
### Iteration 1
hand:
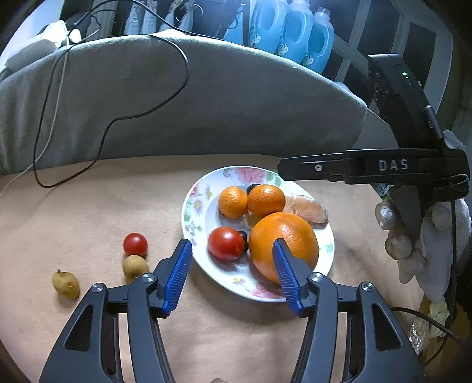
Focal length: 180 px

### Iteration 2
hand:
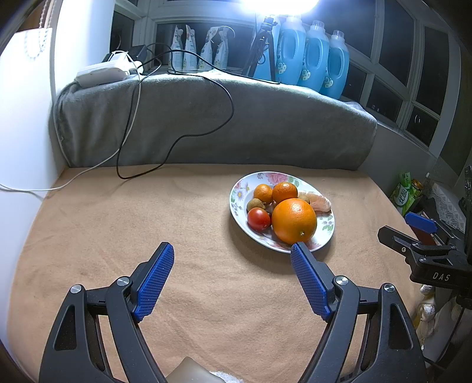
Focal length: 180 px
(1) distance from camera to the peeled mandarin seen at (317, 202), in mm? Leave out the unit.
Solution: 287
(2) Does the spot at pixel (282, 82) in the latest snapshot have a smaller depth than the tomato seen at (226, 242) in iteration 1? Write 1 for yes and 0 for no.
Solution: 0
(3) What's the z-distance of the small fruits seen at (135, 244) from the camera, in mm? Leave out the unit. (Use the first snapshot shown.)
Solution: 147
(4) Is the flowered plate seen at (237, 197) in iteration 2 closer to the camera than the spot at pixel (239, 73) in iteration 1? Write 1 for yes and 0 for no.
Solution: 0
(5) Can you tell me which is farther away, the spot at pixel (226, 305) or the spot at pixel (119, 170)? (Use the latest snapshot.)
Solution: spot at pixel (119, 170)
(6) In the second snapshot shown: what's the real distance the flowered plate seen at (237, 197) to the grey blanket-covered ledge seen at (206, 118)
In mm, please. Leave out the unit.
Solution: 167
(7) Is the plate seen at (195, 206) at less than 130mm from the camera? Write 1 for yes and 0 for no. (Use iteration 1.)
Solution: 0
